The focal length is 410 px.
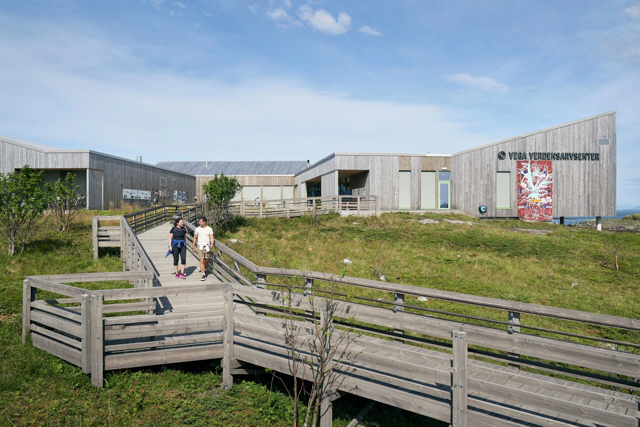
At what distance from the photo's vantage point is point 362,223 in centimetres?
2359

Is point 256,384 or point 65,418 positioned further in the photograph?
point 256,384

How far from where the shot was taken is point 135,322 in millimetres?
6137

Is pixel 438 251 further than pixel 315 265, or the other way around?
pixel 438 251

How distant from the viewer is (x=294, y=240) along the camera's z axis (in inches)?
792

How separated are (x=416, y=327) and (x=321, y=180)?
27032 mm

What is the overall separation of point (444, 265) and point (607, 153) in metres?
22.1

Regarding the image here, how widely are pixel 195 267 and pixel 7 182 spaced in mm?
7064

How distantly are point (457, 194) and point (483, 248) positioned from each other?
11.4 meters

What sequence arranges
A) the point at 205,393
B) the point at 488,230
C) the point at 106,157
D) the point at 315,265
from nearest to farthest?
the point at 205,393 < the point at 315,265 < the point at 488,230 < the point at 106,157

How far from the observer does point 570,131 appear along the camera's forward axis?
93.4 ft

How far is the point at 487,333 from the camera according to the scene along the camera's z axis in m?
4.53

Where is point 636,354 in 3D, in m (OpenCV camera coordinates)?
(2.82, 1.26, 3.66)

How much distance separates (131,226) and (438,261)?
11.7 meters

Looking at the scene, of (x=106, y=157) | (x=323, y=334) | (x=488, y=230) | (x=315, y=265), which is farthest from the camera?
(x=106, y=157)

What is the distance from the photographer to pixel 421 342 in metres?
6.47

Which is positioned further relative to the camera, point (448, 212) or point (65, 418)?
point (448, 212)

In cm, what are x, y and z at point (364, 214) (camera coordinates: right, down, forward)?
(285, 6, 2652)

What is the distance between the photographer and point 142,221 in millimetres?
18875

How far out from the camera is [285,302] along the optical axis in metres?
6.57

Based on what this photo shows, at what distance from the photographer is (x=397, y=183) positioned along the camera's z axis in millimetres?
28031

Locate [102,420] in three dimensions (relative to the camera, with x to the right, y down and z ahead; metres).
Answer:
(-2.73, 2.61, 5.17)

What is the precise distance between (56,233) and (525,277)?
17463 mm
